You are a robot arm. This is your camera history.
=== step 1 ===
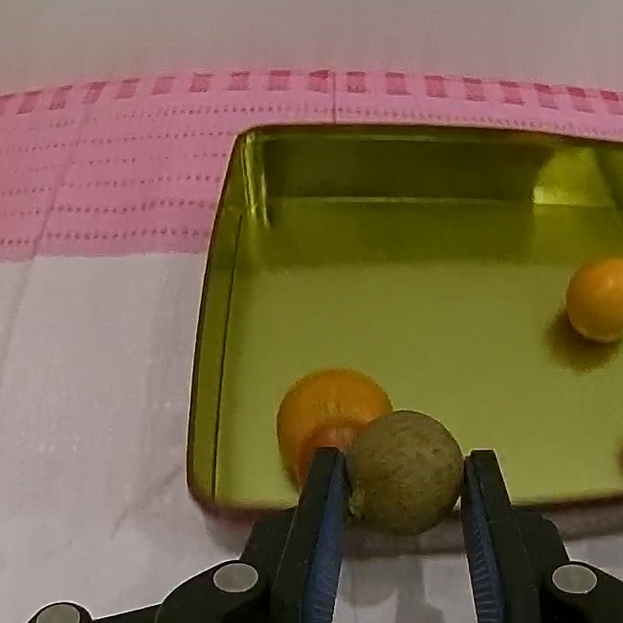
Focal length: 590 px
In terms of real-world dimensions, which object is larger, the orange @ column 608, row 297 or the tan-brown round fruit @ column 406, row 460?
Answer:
The orange.
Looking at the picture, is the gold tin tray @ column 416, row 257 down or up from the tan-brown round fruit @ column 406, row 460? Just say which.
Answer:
Up.
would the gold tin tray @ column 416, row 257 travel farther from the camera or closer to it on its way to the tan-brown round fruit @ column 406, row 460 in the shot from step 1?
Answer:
Closer.
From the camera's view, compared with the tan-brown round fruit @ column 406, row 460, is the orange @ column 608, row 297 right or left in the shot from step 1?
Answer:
Right.
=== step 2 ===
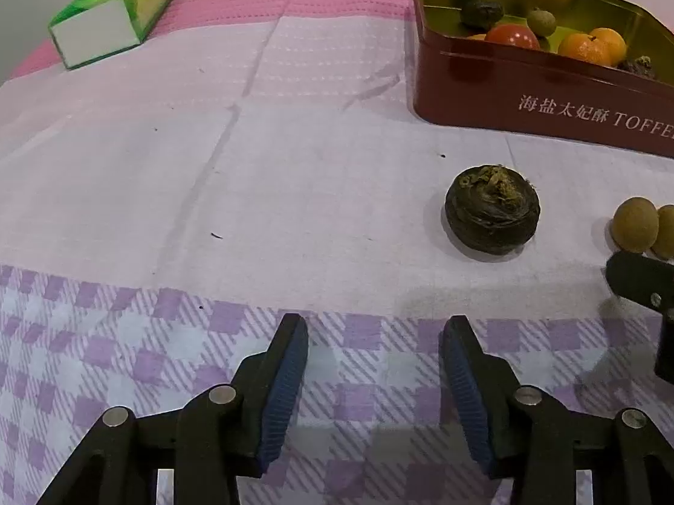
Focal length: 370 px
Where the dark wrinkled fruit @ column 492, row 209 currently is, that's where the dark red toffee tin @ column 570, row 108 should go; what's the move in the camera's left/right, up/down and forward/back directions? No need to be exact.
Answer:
Left by 6 centimeters, then down by 6 centimeters, then back by 4 centimeters.
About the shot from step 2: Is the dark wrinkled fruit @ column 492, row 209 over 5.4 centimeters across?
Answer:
No.
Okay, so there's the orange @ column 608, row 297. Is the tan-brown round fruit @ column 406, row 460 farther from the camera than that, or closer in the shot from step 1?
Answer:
Closer.
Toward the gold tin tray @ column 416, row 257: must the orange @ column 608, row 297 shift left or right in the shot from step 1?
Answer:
Left.
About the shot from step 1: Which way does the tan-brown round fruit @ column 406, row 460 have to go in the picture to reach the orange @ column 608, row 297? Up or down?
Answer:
Up.
